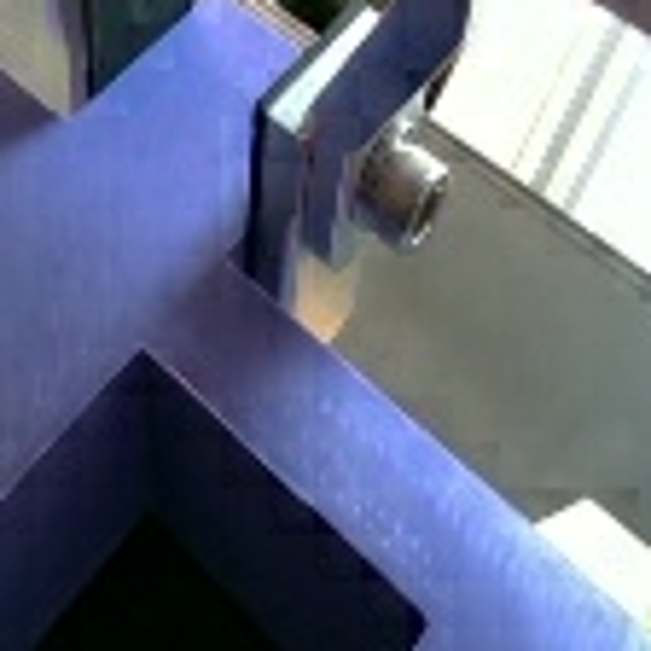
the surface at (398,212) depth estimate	0.166m
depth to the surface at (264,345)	0.158m
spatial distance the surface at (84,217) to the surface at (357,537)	0.068m
